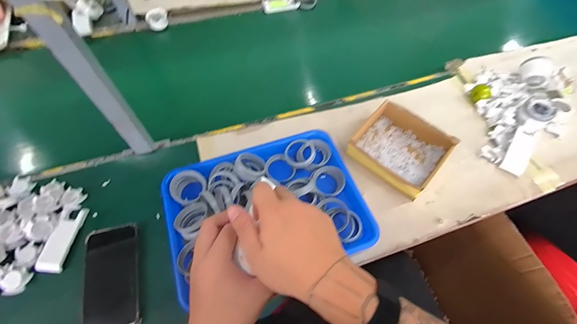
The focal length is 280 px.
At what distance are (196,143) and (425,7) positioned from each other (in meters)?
1.465

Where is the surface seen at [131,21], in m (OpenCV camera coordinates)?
(-0.442, -0.398, 0.783)

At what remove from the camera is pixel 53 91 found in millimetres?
990

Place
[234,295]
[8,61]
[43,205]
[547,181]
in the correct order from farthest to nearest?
[8,61]
[547,181]
[43,205]
[234,295]

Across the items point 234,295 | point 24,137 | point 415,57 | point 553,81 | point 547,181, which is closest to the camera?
point 234,295

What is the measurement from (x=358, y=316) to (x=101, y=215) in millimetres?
491

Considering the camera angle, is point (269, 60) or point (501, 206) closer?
point (501, 206)

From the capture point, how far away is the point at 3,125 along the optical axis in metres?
1.065

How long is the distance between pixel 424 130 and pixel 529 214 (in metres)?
0.555

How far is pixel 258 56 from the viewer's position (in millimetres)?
970

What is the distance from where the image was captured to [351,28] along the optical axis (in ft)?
5.201

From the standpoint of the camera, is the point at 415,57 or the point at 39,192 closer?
the point at 39,192

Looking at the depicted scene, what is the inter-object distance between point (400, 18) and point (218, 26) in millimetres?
1111

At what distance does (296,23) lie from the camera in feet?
2.974

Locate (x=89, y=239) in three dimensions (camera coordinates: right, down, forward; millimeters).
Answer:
(-340, 132, 474)

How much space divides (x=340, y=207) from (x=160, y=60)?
0.723 metres

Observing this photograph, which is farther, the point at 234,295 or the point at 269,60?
the point at 269,60

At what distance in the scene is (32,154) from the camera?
124.9 cm

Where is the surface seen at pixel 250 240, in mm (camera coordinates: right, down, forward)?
(-39, 81, 287)

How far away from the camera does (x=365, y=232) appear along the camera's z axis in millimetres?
481

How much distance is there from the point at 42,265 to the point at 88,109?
897mm

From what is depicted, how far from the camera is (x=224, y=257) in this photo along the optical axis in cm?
31.7

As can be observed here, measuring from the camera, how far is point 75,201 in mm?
512
